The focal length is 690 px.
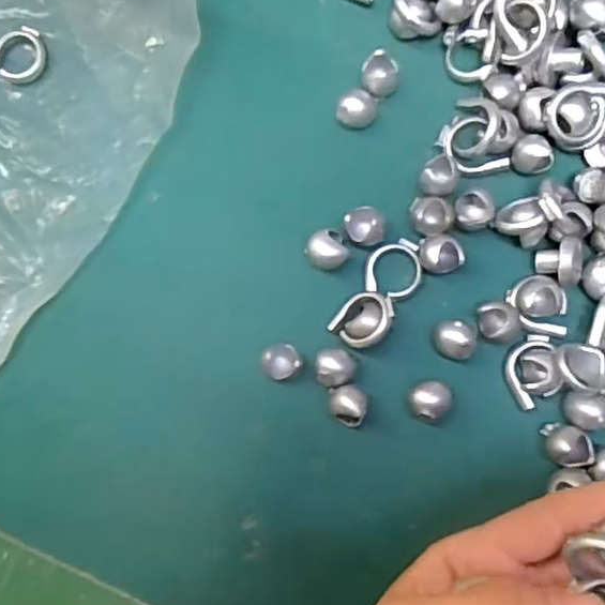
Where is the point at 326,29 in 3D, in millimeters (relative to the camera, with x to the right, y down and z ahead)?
(10, -118, 306)

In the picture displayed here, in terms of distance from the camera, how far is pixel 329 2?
306mm

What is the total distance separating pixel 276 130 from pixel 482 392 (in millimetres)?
140

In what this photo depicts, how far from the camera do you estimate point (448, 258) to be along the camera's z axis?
27.5 cm

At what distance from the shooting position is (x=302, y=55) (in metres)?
0.31

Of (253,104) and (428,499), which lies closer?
(428,499)

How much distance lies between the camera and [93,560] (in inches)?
10.85

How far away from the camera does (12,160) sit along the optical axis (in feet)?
0.98

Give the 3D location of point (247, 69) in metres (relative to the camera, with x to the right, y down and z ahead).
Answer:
(-0.024, -0.101, 0.307)

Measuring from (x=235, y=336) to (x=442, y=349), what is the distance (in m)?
0.08

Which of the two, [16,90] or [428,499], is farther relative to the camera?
[16,90]

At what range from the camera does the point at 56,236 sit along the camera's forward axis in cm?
29.0

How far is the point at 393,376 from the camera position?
0.28 m

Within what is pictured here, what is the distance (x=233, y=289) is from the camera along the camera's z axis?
282 millimetres

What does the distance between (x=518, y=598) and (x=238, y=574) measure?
0.419 feet

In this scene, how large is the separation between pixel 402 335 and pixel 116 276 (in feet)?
0.40

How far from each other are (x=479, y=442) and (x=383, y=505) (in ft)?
0.15

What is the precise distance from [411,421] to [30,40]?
23.3cm

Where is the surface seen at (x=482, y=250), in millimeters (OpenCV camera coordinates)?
(73, -21, 283)

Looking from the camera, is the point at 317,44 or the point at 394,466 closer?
the point at 394,466

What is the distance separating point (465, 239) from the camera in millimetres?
285
